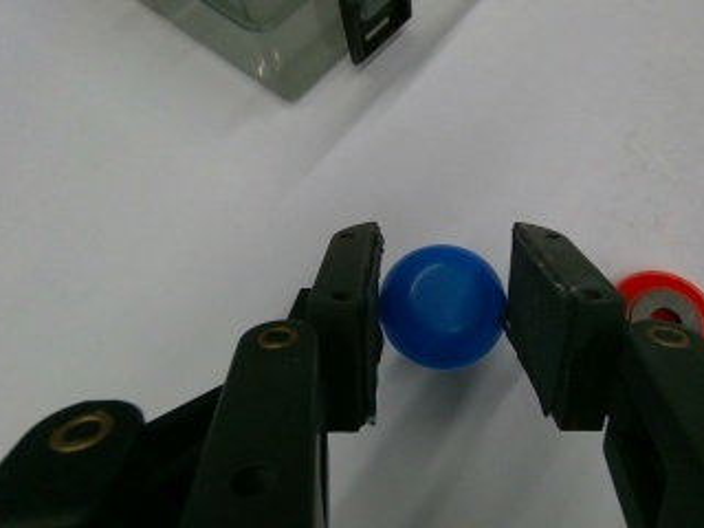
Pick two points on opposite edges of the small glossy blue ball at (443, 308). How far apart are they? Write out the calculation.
True span ≈ 2.5 cm
Opposite edges: (443, 245), (443, 368)
Apparent span = 368 − 245 = 123 px
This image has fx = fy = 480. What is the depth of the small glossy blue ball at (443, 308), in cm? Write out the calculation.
Distance from the camera = focal length × true span ÷ apparent span = 480 × 2.5 ÷ 123 = 9.8 cm
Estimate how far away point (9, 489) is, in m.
0.048
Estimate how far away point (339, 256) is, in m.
0.092
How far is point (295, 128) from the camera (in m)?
0.154
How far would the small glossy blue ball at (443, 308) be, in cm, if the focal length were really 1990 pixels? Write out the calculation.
Distance from the camera = focal length × true span ÷ apparent span = 1990 × 2.5 ÷ 123 = 40.4 cm
